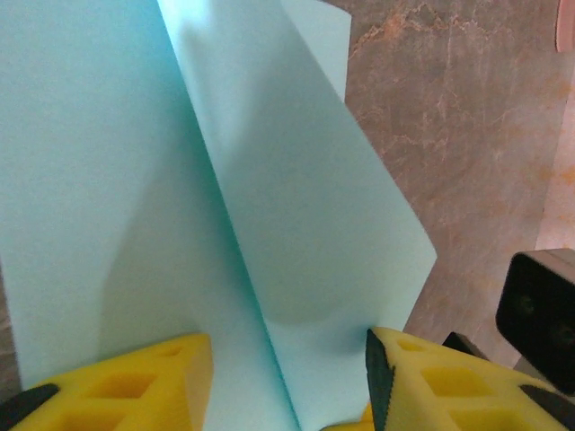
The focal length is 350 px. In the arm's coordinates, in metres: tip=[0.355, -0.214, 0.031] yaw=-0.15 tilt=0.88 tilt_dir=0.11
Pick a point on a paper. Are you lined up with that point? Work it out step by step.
Paper: at (122, 259)
Going straight down, the gripper lands at: (239, 322)
Error right in the picture ≈ -0.031 m
Error up in the picture ≈ 0.029 m
Picture right, in the arm's axes = (cos(yaw), sin(yaw)) = (cos(-0.15), sin(-0.15)) = (0.989, -0.149)
Picture up, in the arm's axes = (-sin(yaw), cos(yaw)) = (0.149, 0.989)
Move = error right * picture right + error up * picture up = -0.031 * (0.989, -0.149) + 0.029 * (0.149, 0.989) = (-0.026, 0.033) m
Goal = tip + move = (0.355, -0.214) + (-0.026, 0.033) = (0.329, -0.181) m
Length of the move = sqrt((-0.026)^2 + 0.033^2) = 0.042 m
Lined up (within 0.02 m)? 0.042 >= 0.02, so no
